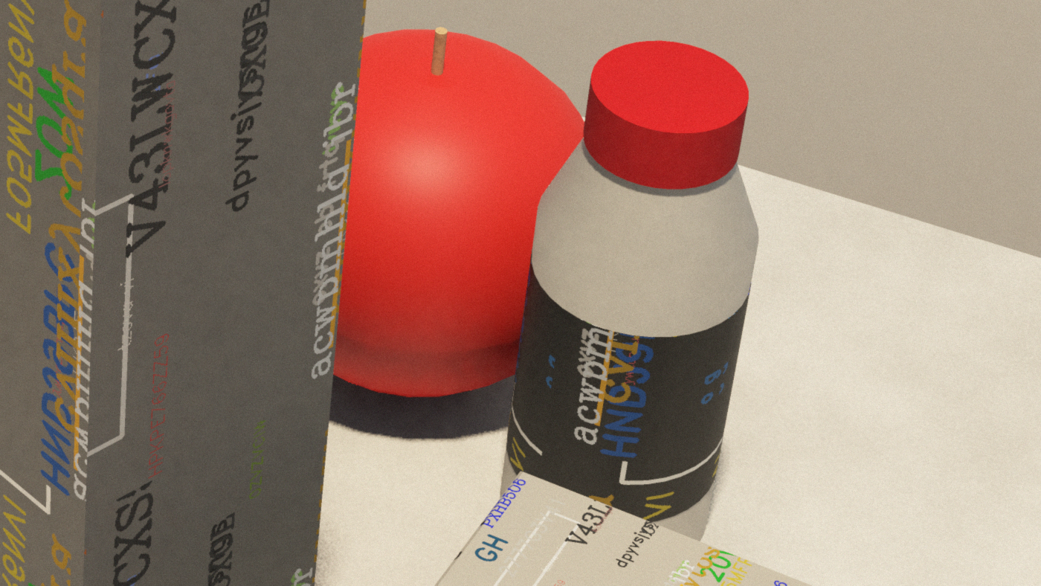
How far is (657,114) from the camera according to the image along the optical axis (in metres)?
0.637

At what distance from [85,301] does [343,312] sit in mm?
152

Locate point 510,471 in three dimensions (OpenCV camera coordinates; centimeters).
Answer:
(-0.2, 3.6, 69.7)

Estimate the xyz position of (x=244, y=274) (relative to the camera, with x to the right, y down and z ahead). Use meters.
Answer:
(-0.046, -0.003, 0.570)

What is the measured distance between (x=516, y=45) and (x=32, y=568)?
1.903 ft

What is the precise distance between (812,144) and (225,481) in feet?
1.834

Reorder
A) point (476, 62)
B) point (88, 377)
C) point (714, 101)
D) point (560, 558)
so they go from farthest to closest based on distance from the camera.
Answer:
point (476, 62), point (714, 101), point (560, 558), point (88, 377)

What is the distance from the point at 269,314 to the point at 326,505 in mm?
128

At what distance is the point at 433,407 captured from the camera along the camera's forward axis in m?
0.731

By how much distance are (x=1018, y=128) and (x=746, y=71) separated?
0.300 feet

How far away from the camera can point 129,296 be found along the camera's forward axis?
0.551 metres

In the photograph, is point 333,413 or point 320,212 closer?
point 320,212

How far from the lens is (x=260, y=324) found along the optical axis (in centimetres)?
58.1

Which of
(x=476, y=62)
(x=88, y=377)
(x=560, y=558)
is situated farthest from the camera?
(x=476, y=62)

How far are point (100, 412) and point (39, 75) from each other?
0.062m

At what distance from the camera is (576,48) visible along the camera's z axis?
1.144 m

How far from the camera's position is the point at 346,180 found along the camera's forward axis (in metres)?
0.578

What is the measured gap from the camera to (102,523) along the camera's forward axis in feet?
1.895

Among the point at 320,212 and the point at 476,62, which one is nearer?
the point at 320,212

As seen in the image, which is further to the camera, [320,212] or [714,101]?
[714,101]

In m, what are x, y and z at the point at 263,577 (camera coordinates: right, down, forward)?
(-0.047, 0.052, 0.623)

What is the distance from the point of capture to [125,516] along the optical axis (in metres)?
0.581

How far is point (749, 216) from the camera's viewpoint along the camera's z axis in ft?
2.167
